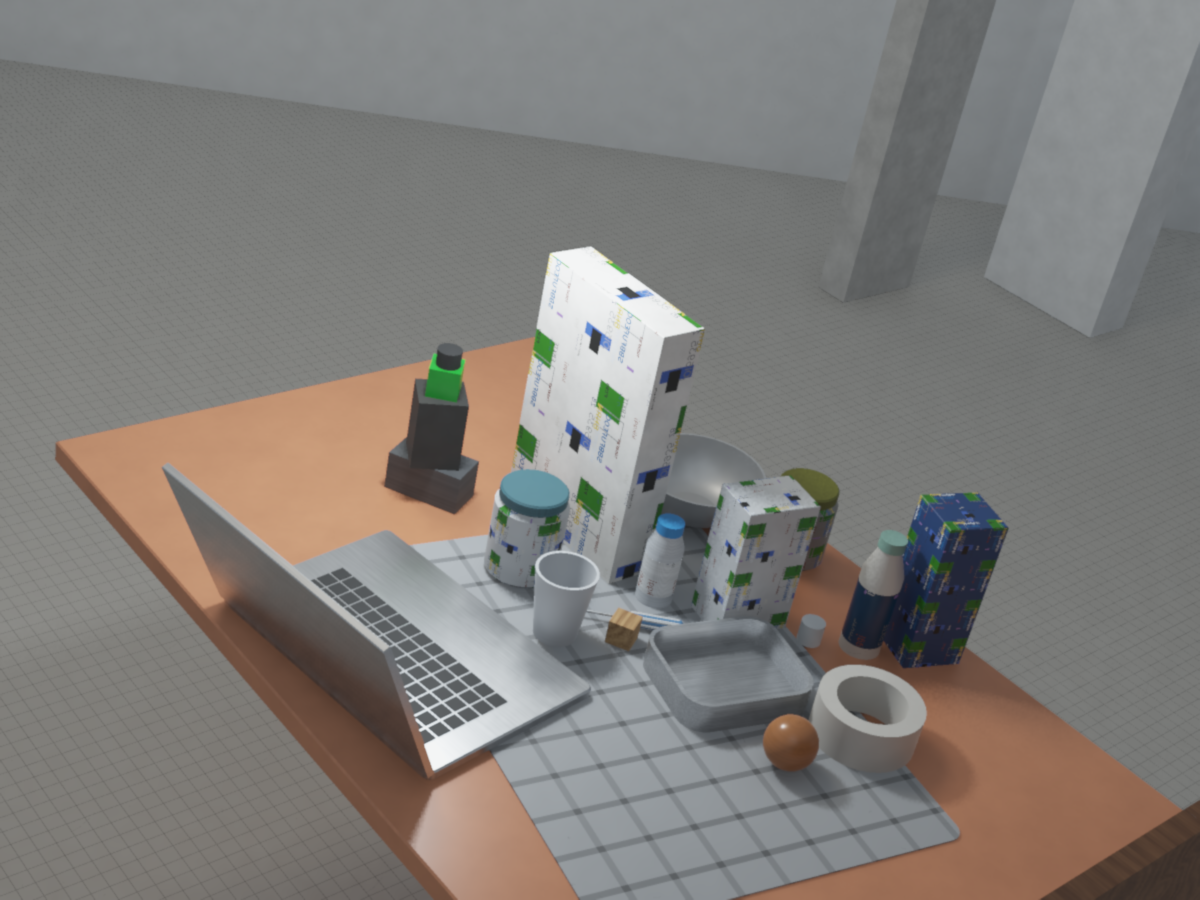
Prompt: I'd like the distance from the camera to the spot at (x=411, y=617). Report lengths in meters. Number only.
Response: 1.79

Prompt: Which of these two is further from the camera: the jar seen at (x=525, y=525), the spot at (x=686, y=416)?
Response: spot at (x=686, y=416)

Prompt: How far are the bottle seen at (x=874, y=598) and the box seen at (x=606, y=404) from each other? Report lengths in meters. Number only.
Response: 0.36

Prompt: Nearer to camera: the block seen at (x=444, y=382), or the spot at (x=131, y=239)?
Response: block seen at (x=444, y=382)

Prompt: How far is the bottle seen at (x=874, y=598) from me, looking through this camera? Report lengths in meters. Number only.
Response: 1.85

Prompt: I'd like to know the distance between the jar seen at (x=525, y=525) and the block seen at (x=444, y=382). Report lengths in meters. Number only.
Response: 0.20

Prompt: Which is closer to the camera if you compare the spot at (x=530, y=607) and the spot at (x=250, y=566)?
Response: spot at (x=250, y=566)

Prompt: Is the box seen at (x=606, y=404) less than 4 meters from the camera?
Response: yes

